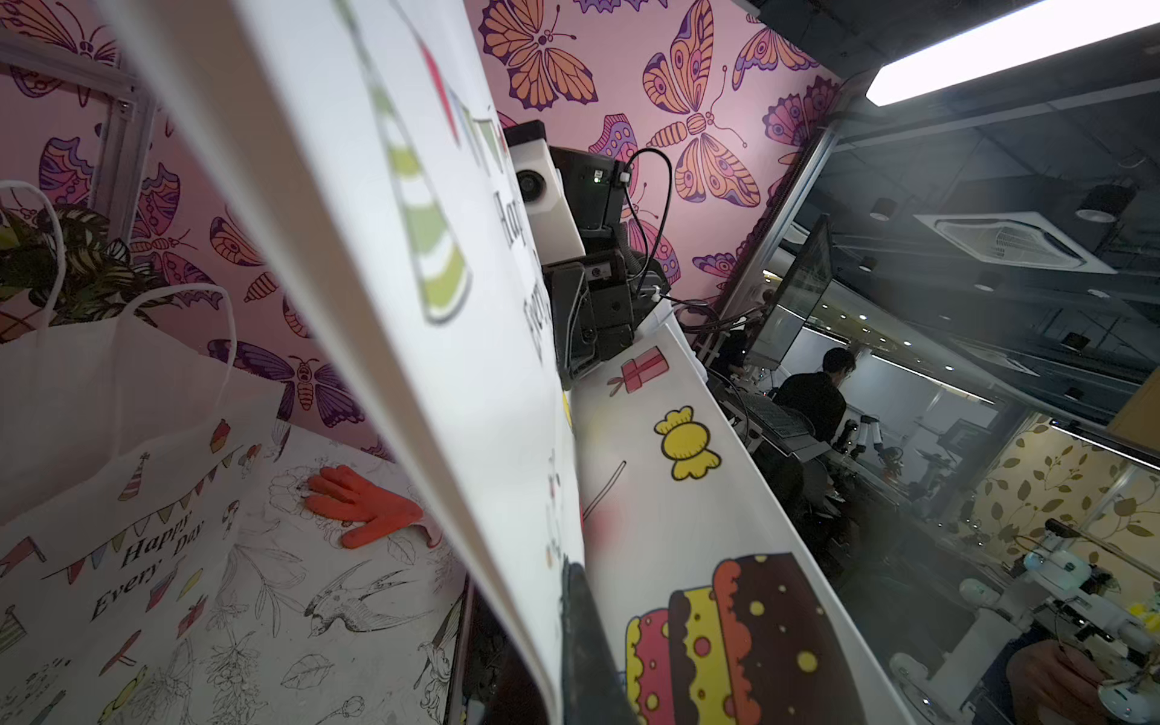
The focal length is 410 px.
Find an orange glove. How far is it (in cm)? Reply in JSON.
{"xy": [352, 499], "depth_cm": 62.6}
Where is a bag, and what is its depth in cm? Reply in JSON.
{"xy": [122, 605], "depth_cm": 28.3}
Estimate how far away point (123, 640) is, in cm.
30.3
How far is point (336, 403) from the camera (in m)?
0.764
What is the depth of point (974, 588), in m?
0.721
